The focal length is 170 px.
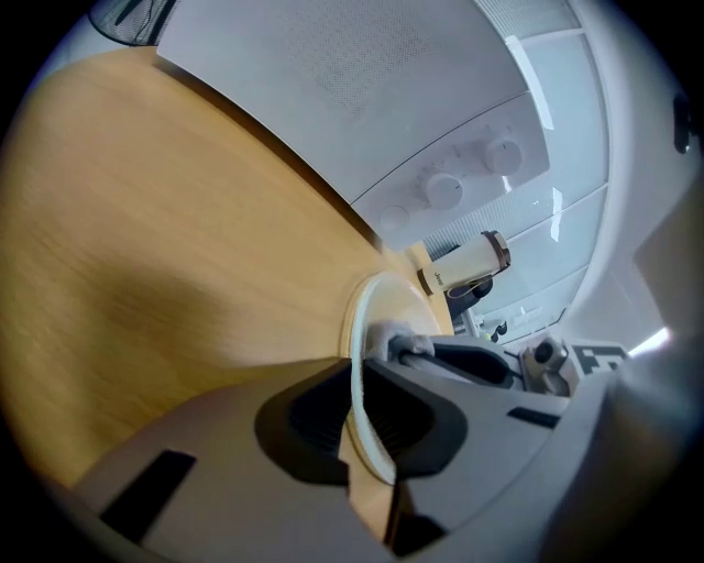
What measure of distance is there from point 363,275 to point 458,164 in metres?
0.157

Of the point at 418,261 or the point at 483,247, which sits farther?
the point at 418,261

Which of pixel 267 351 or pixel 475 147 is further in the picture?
pixel 475 147

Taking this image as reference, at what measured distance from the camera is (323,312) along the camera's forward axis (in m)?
0.120

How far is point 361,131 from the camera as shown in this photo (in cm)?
12.5

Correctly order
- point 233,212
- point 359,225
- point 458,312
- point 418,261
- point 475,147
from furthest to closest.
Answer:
point 458,312
point 418,261
point 359,225
point 475,147
point 233,212

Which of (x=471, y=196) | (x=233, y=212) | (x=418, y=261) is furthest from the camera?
(x=418, y=261)

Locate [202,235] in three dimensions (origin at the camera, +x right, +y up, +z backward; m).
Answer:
(-0.083, 0.025, -0.072)

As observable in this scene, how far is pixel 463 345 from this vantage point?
12.2 cm

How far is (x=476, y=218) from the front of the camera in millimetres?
862

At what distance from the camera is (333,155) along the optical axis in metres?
0.145

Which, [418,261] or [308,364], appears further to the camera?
[418,261]

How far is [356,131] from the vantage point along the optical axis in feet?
0.412

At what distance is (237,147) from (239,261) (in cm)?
11.8

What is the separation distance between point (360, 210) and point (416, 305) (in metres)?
0.149

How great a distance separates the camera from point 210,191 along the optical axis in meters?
0.081

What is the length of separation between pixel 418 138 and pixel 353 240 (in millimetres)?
130

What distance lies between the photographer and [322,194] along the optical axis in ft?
0.611

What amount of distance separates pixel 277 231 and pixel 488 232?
363 mm

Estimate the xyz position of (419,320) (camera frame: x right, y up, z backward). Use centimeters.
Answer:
(9.2, -5.5, -21.9)

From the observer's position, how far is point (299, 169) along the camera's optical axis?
0.555ft

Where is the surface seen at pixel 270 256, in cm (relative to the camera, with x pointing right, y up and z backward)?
(-5.5, 1.6, -10.3)

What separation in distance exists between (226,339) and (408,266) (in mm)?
322
